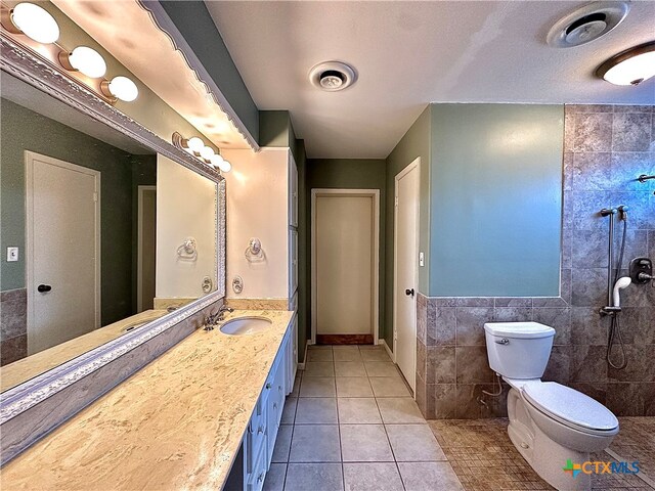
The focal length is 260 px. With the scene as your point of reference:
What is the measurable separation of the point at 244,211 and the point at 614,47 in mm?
2417

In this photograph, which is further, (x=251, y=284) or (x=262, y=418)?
(x=251, y=284)

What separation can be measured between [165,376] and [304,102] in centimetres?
191

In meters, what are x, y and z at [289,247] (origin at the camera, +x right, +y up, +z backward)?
(-0.31, -0.01, -2.07)

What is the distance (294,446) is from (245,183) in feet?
6.23

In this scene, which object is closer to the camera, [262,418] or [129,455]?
[129,455]

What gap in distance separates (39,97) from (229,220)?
1.31 meters

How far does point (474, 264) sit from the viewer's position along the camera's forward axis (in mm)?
1951

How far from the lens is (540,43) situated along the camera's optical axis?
1340 mm

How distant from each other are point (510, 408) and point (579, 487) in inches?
18.1

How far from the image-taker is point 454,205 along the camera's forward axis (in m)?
1.94

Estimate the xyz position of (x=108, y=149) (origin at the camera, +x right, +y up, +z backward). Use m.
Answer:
(-0.83, 0.36, -0.97)

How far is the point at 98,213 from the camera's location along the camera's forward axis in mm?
931

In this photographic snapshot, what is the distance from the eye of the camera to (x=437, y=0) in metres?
1.08

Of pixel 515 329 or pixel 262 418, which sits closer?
pixel 262 418

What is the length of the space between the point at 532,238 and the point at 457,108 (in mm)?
1138

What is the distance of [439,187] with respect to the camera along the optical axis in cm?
194

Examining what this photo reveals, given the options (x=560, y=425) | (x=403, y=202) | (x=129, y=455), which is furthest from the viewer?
(x=403, y=202)

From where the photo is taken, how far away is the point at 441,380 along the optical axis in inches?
77.0

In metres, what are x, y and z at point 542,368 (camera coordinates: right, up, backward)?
(1.48, -0.85, -1.77)

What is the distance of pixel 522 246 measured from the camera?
1.96 meters

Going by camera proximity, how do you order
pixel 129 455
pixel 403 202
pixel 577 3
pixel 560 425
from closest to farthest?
pixel 129 455 < pixel 577 3 < pixel 560 425 < pixel 403 202

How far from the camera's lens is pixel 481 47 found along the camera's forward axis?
1365mm
